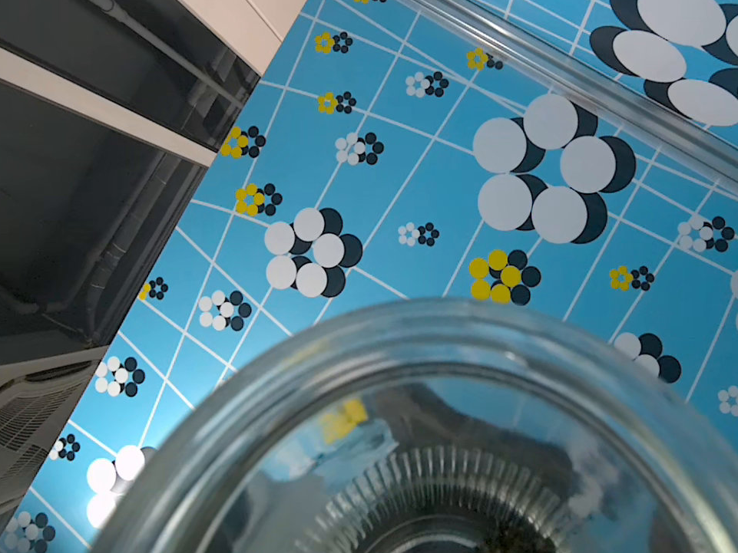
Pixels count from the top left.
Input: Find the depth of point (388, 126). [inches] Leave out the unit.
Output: 30.9
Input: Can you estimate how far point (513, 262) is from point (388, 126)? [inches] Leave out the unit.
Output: 10.7
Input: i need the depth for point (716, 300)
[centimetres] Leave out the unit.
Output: 66.9
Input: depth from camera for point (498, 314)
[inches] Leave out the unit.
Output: 3.5
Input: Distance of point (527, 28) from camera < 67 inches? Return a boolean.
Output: True
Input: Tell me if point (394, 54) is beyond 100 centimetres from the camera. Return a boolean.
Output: False
